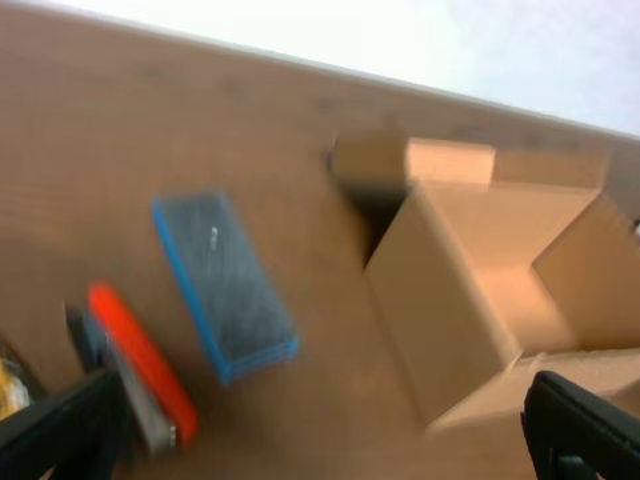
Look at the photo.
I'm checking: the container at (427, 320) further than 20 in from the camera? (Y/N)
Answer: N
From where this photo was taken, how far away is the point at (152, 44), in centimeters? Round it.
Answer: approx. 50 cm
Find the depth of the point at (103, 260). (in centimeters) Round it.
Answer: approx. 30 cm
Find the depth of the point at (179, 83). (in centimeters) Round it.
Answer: approx. 47 cm
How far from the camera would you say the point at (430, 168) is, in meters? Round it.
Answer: approx. 0.45 m
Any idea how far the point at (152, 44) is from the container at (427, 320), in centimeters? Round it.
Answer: approx. 44 cm
